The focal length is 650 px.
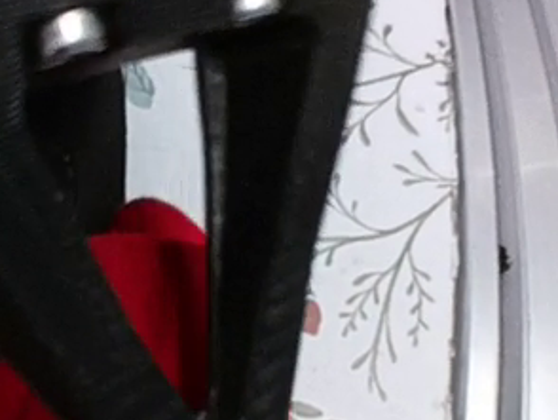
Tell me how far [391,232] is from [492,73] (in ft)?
0.291

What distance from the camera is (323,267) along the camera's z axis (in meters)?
0.149

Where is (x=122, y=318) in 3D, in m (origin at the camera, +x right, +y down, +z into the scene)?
(-0.014, 0.010, 0.058)

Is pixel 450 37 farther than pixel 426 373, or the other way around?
pixel 450 37

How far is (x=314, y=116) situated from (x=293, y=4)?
1.3cm

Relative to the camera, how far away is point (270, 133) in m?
0.072

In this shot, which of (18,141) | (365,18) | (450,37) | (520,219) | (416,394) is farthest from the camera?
(450,37)

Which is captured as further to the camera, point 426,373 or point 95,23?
point 426,373

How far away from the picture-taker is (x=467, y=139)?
19.1 cm

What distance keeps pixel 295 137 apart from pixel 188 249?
0.029 meters

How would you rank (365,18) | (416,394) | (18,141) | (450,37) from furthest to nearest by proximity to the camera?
(450,37), (416,394), (365,18), (18,141)

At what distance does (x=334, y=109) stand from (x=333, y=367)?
0.077m

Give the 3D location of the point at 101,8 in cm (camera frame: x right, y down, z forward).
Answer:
(-1.4, -1.6, 4.9)

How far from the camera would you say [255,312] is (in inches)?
2.95

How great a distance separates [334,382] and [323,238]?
0.036m

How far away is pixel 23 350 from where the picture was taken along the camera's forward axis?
0.054 metres

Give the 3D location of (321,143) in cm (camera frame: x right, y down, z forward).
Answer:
(0.5, -0.8, 7.4)

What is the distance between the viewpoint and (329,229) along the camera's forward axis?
0.511ft

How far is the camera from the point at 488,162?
189mm

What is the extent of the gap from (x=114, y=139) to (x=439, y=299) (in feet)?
0.283

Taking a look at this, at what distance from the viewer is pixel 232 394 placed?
0.076m

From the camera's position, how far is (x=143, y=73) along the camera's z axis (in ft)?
0.540
